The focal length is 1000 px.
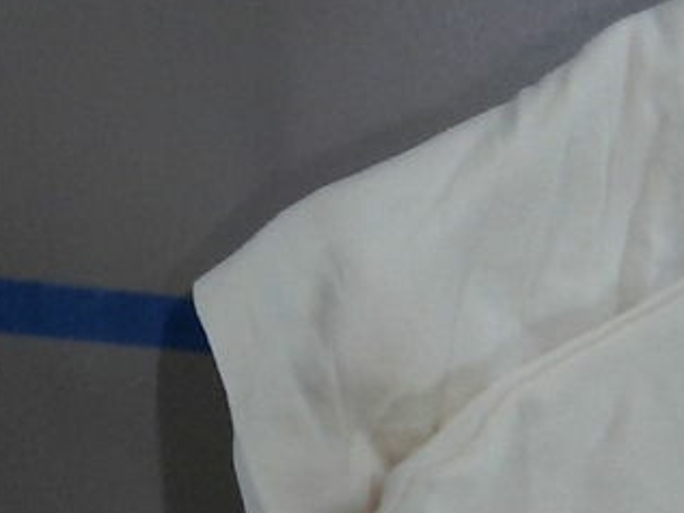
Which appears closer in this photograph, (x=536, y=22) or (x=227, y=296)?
(x=227, y=296)

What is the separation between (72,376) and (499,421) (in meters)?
0.079

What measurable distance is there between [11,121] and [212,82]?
39mm

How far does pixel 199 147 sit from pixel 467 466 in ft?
0.257

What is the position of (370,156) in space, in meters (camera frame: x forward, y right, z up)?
(0.201, 0.006, 0.020)

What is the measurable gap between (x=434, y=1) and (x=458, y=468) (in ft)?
0.313

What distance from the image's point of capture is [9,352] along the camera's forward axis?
18.2 cm

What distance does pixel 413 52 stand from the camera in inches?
8.12

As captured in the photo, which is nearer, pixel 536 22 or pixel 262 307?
pixel 262 307

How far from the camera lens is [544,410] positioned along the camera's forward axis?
191mm

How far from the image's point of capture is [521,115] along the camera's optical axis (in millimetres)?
203

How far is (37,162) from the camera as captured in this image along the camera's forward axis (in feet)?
0.614

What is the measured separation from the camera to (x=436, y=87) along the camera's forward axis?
20.6cm

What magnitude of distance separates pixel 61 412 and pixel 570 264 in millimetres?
101

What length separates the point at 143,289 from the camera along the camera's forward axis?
18.8 centimetres

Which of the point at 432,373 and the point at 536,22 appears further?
the point at 536,22

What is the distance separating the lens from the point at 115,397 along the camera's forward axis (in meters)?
0.185

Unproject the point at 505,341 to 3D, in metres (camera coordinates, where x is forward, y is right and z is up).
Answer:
(0.192, 0.031, -0.016)

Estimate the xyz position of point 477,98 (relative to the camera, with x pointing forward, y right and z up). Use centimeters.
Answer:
(20.8, 2.8, 3.3)

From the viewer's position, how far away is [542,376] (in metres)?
0.192

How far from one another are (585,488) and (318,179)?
0.078 metres
